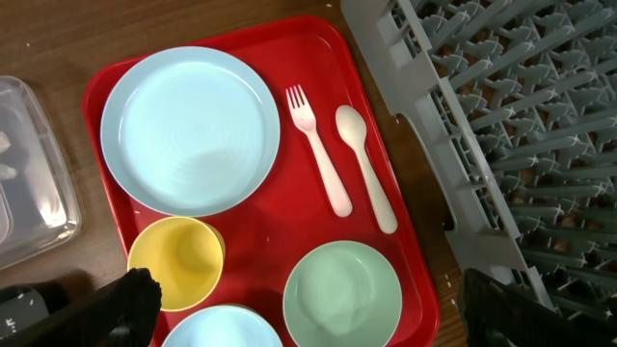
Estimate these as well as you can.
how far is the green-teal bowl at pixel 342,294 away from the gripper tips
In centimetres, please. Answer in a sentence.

The gap from the gripper tips to the green-teal bowl at pixel 342,294 is around 27.4 centimetres.

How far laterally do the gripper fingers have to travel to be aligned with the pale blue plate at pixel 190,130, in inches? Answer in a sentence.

The arm's lateral step to align the jaws with the pale blue plate at pixel 190,130 is 5.2 inches left.

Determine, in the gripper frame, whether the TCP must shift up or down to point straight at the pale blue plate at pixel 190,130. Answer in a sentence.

In the gripper's frame, pointing straight at the pale blue plate at pixel 190,130 requires the gripper to move down.

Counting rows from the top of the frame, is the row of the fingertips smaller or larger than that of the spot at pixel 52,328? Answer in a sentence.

The row number is smaller for the fingertips.

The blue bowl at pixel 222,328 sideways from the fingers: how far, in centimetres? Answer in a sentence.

The left/right displacement of the blue bowl at pixel 222,328 relative to the tool tip is 9.1 centimetres left.

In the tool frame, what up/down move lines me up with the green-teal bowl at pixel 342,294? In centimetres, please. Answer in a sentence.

In gripper coordinates, the vertical correction needed to align with the green-teal bowl at pixel 342,294 is 20.0 centimetres down.

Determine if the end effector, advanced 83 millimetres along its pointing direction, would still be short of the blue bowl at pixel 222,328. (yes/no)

Yes.

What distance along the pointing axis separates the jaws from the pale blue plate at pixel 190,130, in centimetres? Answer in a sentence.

The along-axis distance from the fingertips to the pale blue plate at pixel 190,130 works out to 26.2 centimetres.

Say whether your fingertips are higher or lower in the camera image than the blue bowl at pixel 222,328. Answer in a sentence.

In the camera image, the fingertips appear higher than the blue bowl at pixel 222,328.

